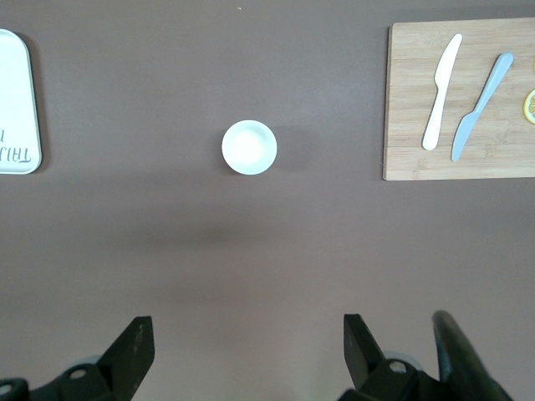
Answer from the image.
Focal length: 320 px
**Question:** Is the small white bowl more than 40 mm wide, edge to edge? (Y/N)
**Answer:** Y

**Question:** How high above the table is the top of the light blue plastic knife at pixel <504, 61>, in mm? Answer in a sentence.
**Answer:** Its top is 17 mm up.

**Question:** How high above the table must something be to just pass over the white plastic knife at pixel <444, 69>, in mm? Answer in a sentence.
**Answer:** It reaches 17 mm.

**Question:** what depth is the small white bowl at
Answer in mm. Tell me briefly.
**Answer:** Around 479 mm.

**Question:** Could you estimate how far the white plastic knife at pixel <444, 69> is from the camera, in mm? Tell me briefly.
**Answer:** 488 mm from the camera.

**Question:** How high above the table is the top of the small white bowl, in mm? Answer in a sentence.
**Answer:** Its top is 69 mm up.

